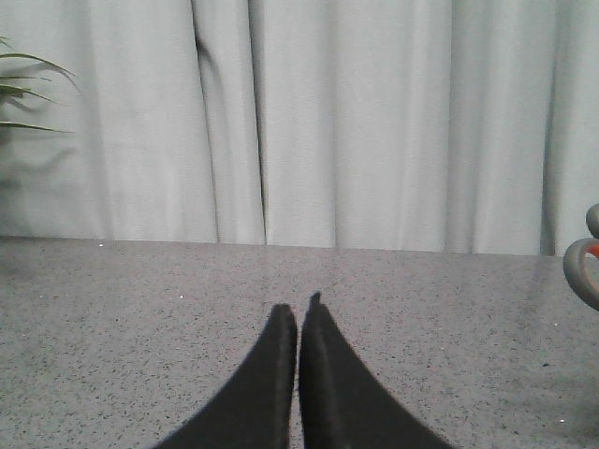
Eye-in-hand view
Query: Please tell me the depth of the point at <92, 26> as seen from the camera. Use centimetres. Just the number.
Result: 63.7
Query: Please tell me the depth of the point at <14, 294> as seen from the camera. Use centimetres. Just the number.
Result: 53.5
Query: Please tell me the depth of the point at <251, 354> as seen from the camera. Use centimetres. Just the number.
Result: 8.7
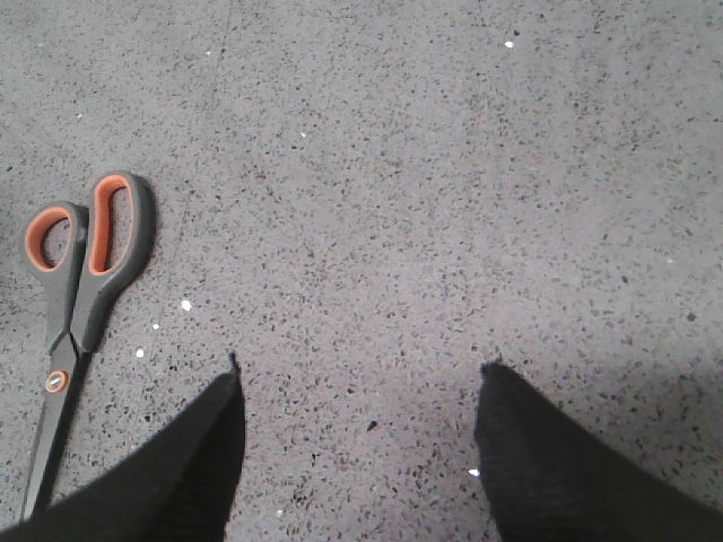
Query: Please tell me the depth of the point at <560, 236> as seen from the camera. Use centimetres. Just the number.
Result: 24.4
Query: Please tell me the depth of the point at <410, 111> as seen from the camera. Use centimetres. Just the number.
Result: 29.6
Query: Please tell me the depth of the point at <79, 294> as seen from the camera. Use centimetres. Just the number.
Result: 28.5
